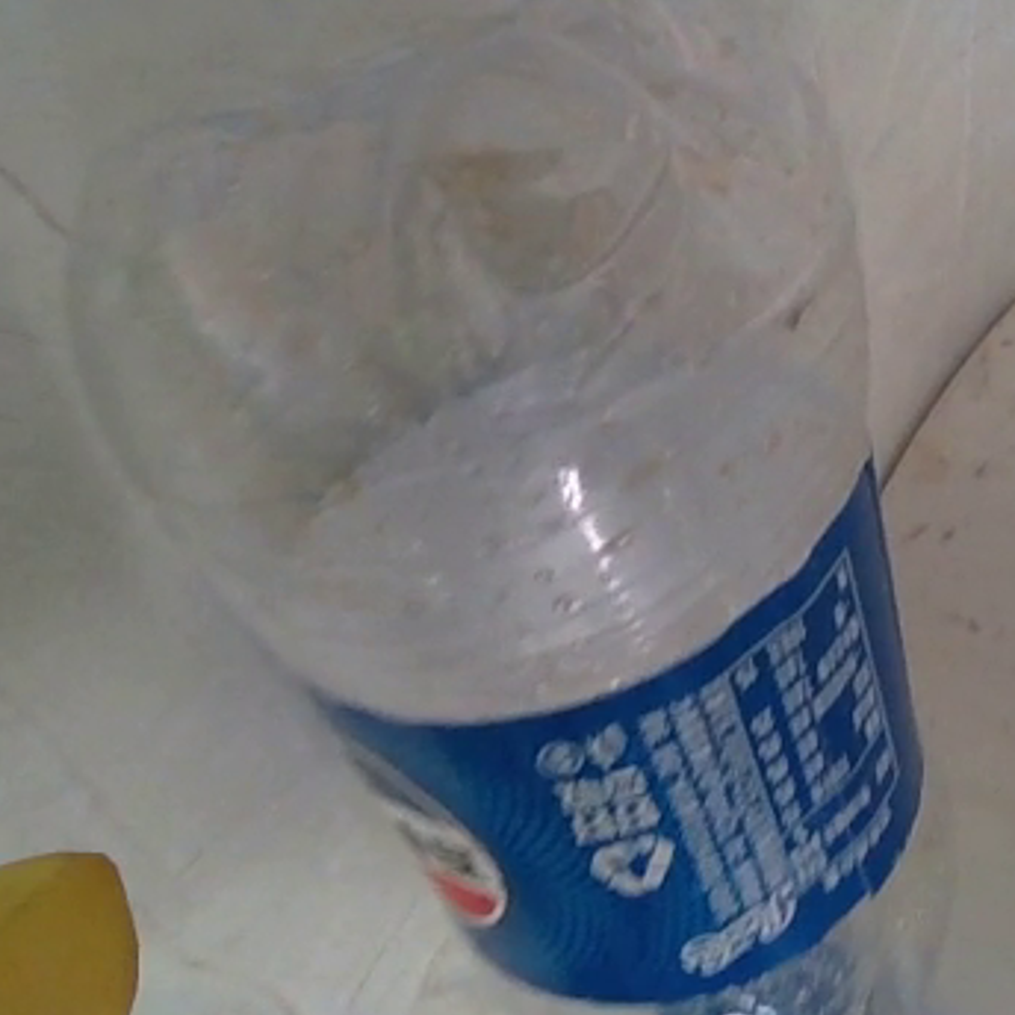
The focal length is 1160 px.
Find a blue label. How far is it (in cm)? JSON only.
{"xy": [668, 836], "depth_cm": 9.7}
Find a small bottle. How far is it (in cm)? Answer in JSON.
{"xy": [597, 739], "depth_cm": 9.0}
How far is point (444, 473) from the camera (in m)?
0.082
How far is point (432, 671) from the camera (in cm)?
8.7
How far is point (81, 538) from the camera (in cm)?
11.5
